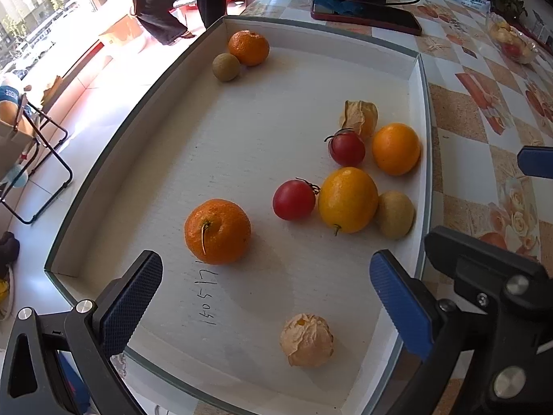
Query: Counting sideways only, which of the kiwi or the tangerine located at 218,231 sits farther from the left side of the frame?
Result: the kiwi
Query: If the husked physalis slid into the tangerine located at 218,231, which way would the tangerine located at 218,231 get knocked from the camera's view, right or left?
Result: left
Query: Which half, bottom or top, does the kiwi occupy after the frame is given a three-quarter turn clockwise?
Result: top
